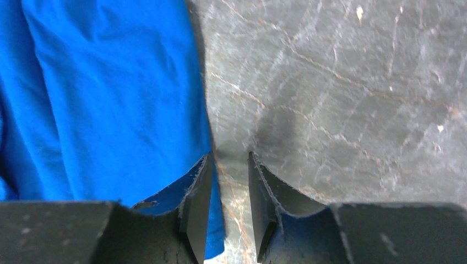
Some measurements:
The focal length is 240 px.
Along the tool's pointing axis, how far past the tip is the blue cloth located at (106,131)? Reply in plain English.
To be level with the blue cloth located at (106,131), the gripper must still advance 0.019 meters.
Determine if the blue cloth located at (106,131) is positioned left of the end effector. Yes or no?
Yes.
